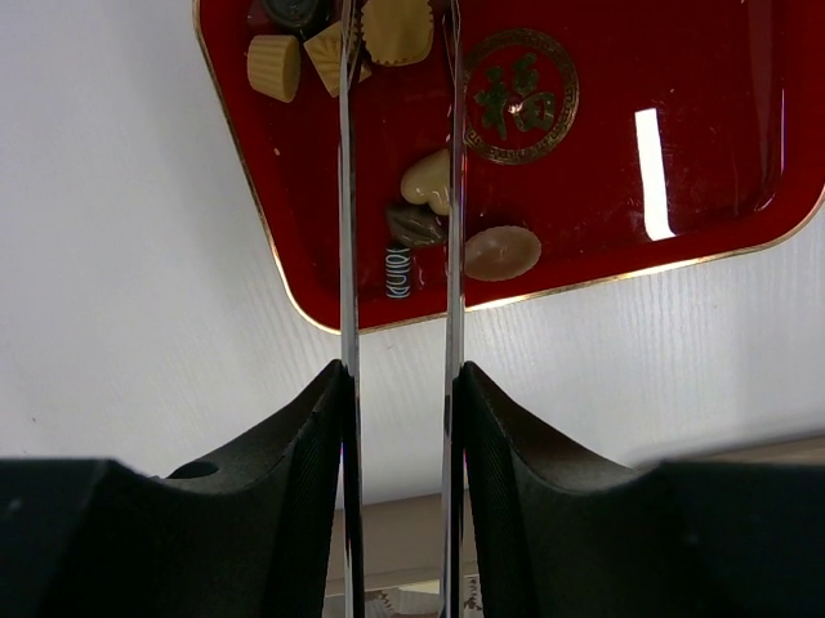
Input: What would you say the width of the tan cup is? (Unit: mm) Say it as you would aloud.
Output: Twenty-one millimetres
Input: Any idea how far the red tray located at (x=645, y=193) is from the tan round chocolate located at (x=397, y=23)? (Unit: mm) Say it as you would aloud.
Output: One hundred thirty millimetres
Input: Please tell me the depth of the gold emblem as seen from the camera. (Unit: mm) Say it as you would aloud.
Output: Two hundred seventeen millimetres
